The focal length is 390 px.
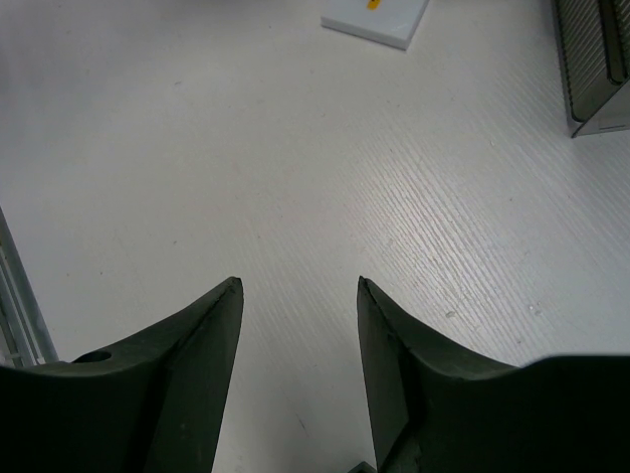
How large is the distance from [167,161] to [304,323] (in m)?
0.18

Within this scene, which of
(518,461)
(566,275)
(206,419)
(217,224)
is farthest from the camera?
(217,224)

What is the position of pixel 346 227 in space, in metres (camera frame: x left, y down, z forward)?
(-0.023, -0.006, 0.296)

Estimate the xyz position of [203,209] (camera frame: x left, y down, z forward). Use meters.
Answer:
(0.091, -0.022, 0.322)

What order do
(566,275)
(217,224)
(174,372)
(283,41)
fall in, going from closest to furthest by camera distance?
(174,372) < (566,275) < (217,224) < (283,41)

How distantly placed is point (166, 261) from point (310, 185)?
133mm

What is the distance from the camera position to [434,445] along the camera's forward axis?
0.06 metres

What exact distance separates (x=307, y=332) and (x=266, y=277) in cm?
5.2

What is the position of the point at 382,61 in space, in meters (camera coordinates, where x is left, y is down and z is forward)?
(-0.054, -0.140, 0.317)

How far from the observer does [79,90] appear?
37.2 cm

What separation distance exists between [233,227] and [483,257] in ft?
0.62

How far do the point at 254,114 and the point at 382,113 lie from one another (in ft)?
0.34

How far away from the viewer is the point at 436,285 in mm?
276

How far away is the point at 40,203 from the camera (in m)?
0.35

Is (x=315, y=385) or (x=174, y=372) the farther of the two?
(x=315, y=385)

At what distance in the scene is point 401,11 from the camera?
1.022 feet

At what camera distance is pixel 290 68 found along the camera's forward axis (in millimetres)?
332

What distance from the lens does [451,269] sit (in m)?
0.28

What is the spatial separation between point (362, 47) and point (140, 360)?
0.32 metres

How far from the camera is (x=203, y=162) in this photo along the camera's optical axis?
330mm

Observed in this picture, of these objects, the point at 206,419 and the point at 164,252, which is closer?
the point at 206,419

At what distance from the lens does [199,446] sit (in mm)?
95

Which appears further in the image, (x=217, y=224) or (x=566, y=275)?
(x=217, y=224)
